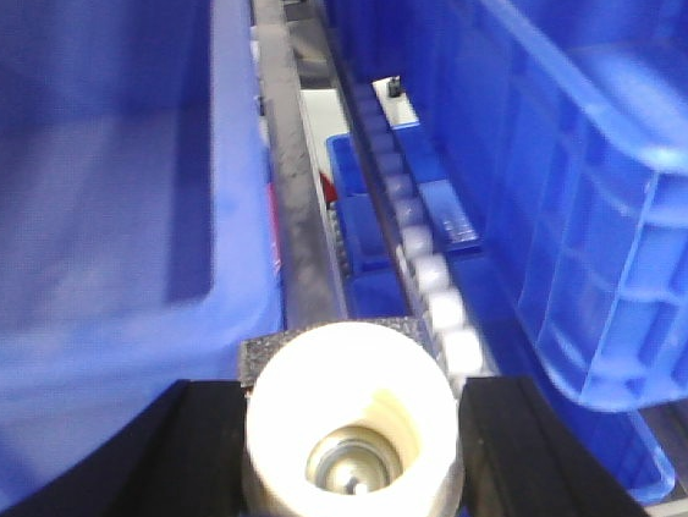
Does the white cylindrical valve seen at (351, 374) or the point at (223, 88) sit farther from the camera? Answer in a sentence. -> I'd go with the point at (223, 88).
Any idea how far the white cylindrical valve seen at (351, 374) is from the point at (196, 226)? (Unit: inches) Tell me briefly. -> Straight line: 14 in.
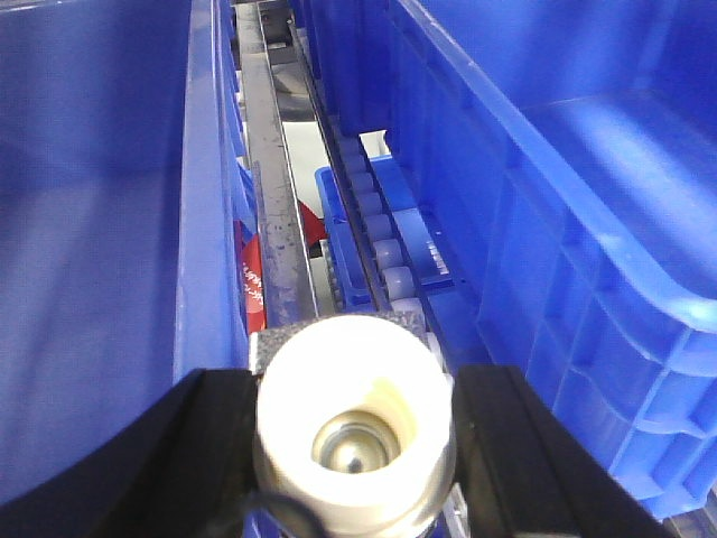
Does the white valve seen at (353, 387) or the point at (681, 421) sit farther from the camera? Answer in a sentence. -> I'd go with the point at (681, 421).
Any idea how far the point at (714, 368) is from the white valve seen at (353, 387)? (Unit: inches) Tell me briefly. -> Straight line: 6 in.
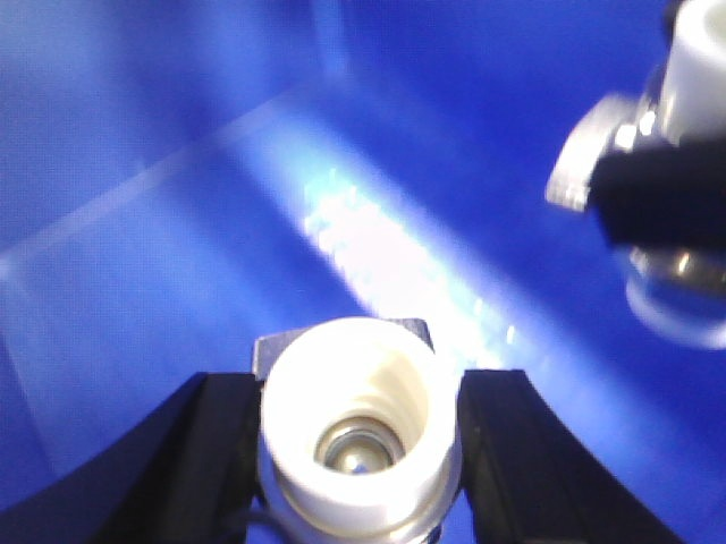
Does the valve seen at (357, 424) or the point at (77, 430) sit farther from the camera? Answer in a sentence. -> I'd go with the point at (77, 430).
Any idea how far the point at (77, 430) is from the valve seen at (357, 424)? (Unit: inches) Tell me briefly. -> Straight line: 9 in.
